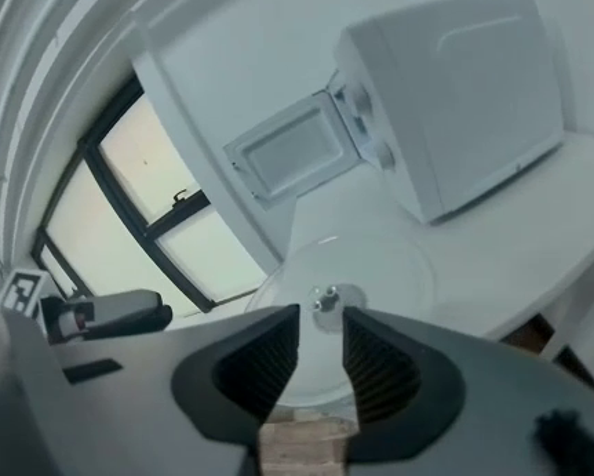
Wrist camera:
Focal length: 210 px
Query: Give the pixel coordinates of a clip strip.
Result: I don't see any clip strip in this image.
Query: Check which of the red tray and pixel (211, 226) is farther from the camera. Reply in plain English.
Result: I don't see a red tray.
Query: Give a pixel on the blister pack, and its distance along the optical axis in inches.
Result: I'd need a view that shows the blister pack, and this one doesn't.
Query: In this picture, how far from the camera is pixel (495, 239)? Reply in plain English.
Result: Close to 7.0 inches.
